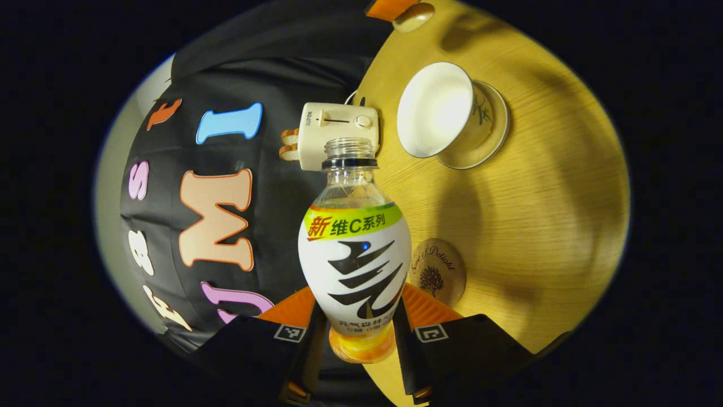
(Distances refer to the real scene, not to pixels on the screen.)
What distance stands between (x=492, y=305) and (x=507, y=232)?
0.070 metres

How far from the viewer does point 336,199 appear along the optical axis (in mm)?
87

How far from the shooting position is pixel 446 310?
0.083m

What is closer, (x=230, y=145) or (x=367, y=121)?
(x=367, y=121)

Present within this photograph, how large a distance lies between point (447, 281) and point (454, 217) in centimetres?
7.1

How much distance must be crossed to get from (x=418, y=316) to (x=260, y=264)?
1.965 ft

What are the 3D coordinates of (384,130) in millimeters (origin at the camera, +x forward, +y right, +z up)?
(349, 47, 182)

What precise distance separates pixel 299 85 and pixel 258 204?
2.050 feet

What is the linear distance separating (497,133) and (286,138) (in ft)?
1.369

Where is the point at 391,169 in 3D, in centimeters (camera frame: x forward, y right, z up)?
(31.5, 5.4, 7.6)

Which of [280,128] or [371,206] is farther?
[280,128]

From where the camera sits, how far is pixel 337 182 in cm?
9.2

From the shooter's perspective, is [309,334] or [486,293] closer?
[309,334]

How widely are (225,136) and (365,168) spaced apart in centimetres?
73.0

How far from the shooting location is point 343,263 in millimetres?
74

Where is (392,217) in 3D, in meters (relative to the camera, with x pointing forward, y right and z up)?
(0.085, 0.014, -0.006)

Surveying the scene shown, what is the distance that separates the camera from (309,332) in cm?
6.6

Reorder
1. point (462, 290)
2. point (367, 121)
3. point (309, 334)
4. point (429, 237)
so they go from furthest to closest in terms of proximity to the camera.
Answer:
1. point (367, 121)
2. point (429, 237)
3. point (462, 290)
4. point (309, 334)

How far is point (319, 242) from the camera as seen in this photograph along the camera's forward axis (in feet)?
0.255

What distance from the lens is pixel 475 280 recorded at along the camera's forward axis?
0.123 m

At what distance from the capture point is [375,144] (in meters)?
0.343

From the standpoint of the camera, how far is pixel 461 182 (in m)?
0.152

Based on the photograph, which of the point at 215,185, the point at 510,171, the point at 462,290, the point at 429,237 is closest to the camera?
the point at 510,171
